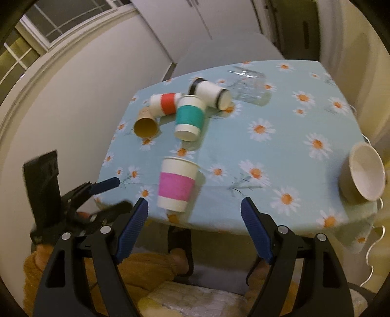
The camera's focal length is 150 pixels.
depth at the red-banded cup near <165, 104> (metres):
0.38
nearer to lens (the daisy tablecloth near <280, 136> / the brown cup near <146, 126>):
daisy tablecloth
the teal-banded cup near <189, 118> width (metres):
0.07
